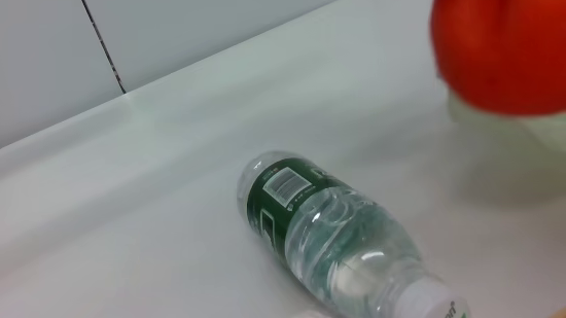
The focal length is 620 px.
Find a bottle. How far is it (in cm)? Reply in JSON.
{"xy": [338, 240], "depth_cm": 32.1}
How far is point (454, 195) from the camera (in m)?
0.411
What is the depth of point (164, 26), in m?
0.877
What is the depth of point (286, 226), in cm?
35.1
